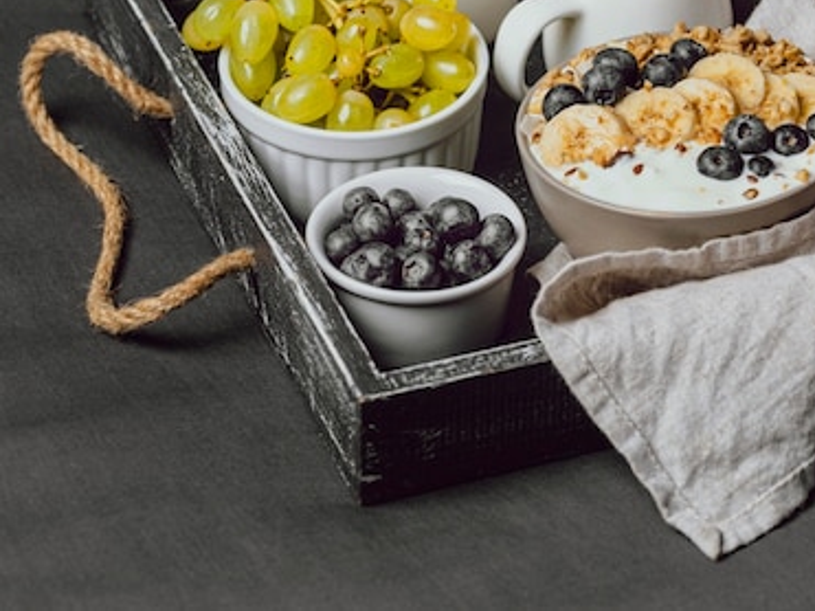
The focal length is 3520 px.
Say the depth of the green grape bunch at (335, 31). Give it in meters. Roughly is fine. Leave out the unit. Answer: 1.3
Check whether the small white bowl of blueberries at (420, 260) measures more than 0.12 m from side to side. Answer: No.
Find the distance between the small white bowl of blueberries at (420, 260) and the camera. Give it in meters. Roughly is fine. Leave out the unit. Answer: 1.2
